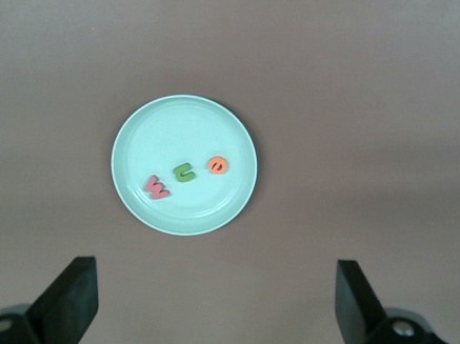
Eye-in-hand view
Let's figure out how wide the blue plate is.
19.8 centimetres
